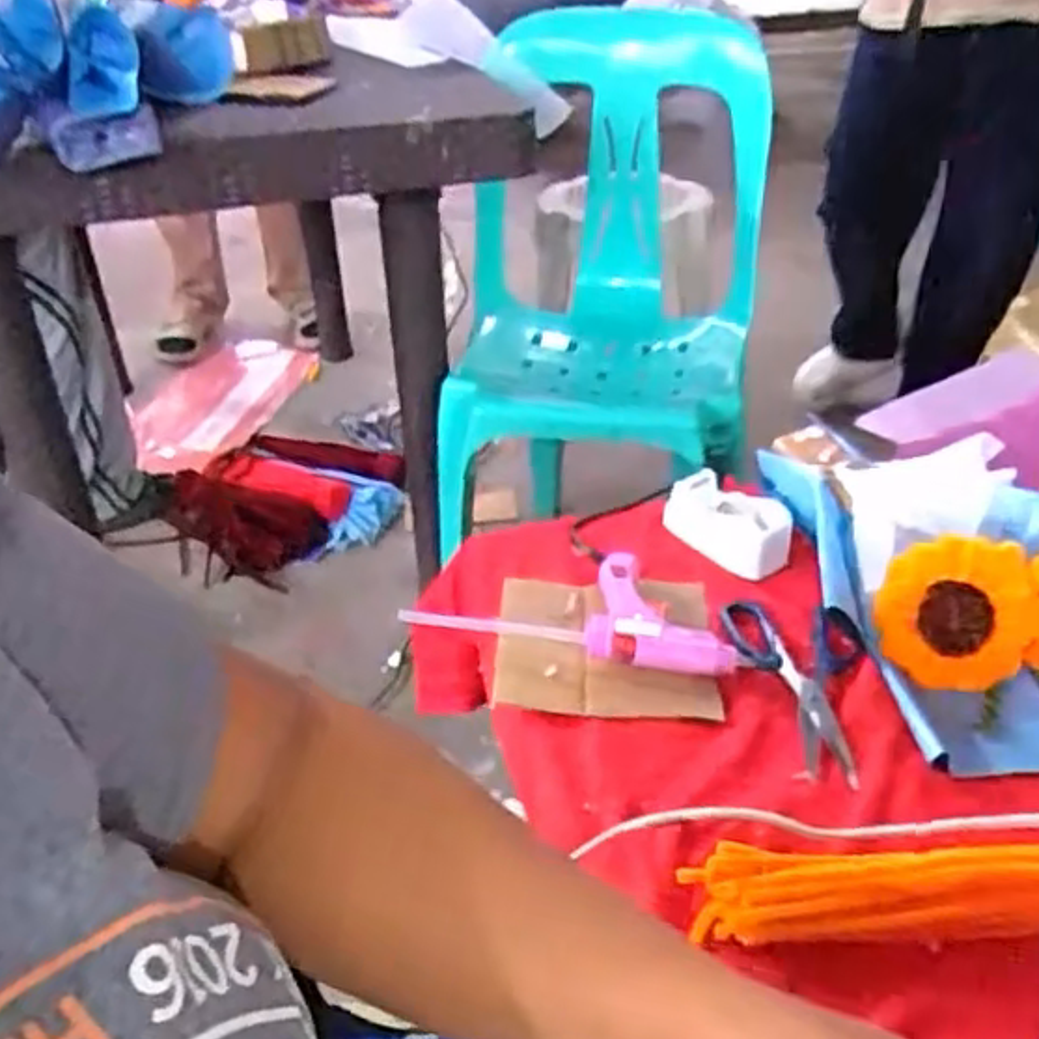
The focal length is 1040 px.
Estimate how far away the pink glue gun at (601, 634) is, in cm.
75.2
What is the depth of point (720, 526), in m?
0.82
